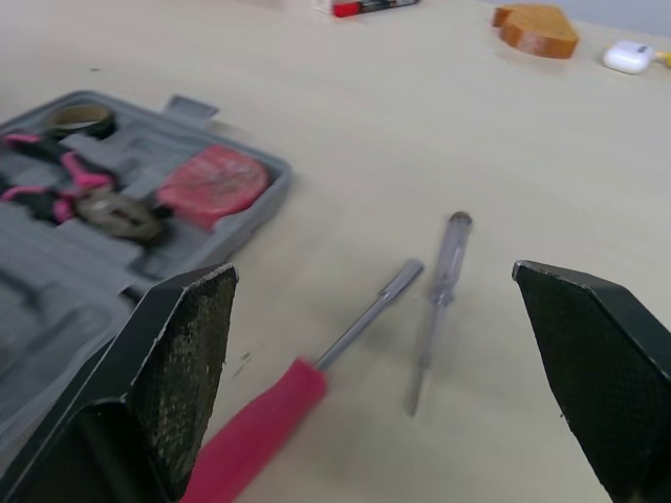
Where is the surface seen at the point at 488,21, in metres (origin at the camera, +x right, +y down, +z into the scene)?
(0.186, -0.280, 0.489)

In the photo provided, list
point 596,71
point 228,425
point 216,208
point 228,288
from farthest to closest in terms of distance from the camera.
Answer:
point 596,71 > point 216,208 > point 228,425 > point 228,288

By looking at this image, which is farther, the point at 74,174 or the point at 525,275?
the point at 74,174

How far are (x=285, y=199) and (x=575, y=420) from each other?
0.720 ft

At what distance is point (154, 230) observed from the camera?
21.8 cm

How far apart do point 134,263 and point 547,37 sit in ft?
1.46

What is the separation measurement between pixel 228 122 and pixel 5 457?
0.26 m

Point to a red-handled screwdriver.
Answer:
(275,412)

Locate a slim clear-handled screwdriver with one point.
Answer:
(439, 304)

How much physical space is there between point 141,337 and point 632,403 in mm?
77

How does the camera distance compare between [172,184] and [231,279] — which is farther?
[172,184]

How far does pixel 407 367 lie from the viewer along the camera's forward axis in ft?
0.63

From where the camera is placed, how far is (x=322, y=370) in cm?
18.8

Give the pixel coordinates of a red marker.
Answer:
(374, 7)

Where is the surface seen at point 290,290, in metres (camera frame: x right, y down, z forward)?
(-0.024, 0.021, 0.220)

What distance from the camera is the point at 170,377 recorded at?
6.4 cm

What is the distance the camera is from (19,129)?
0.27m

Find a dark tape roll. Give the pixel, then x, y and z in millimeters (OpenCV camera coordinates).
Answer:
(80, 117), at (-184, -96, 289)

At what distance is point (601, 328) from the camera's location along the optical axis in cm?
6.9

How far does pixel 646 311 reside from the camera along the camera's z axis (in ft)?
0.22

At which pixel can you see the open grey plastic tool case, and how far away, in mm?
(243, 223), 226 mm

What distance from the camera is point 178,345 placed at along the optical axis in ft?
0.22

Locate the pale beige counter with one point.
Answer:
(346, 137)
